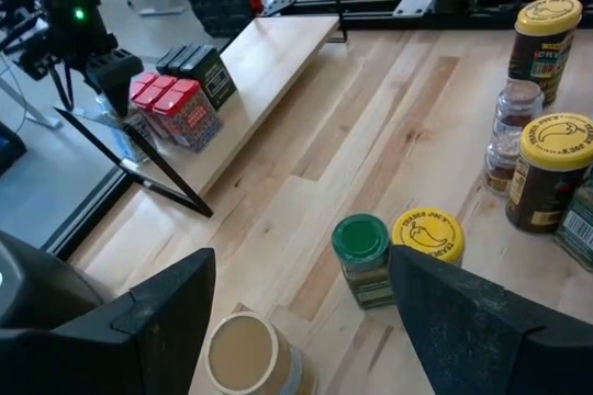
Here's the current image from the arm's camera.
Splitting the photo down the middle, which half would be safe to throw away if the yellow-lidded jar at pixel <427, 229> is needed, left or right? left
Which half of the picture (right or left) would you mask so that the yellow-lidded jar at pixel <427, 229> disappears? right
